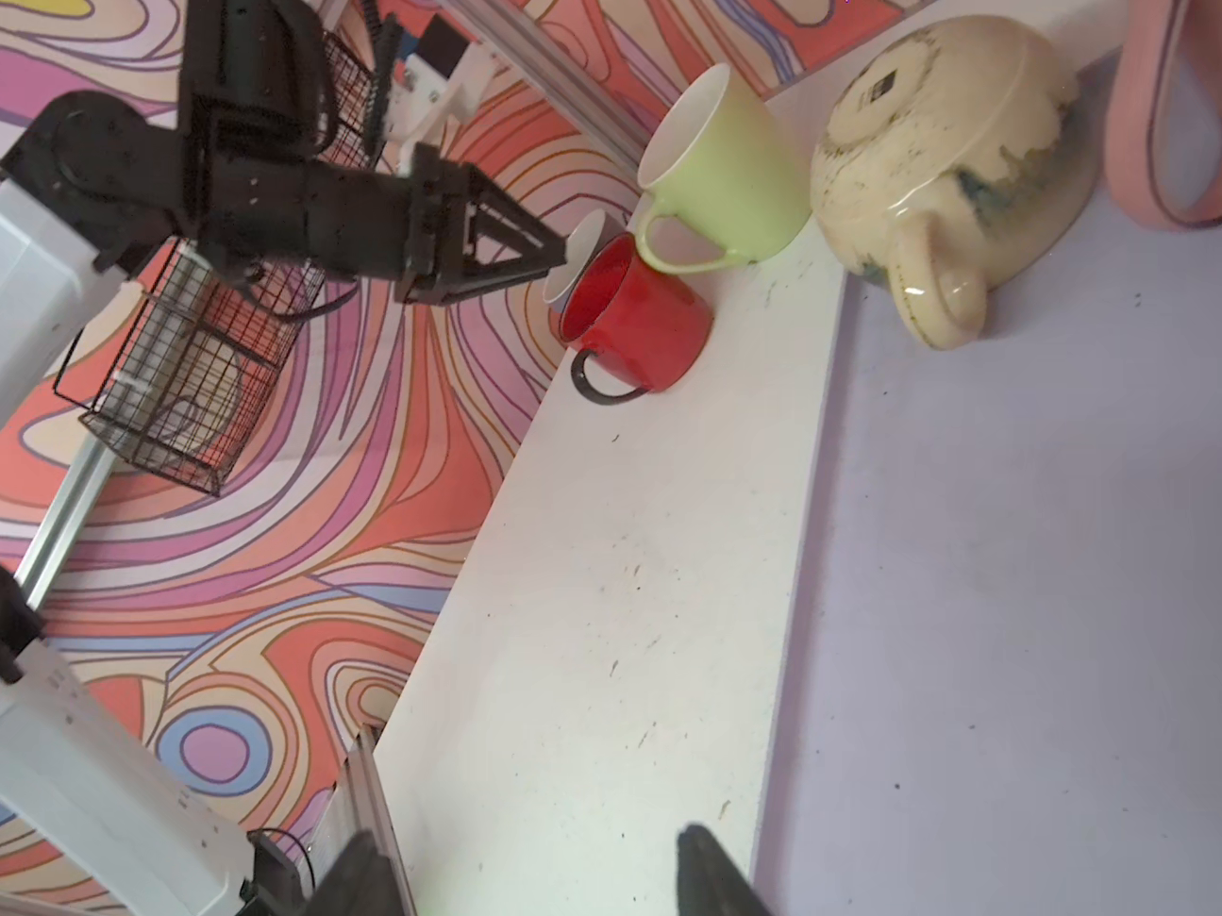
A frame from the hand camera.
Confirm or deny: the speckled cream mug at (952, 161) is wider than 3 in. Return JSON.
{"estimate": true}

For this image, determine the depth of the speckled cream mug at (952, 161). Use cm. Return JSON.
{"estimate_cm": 24.8}

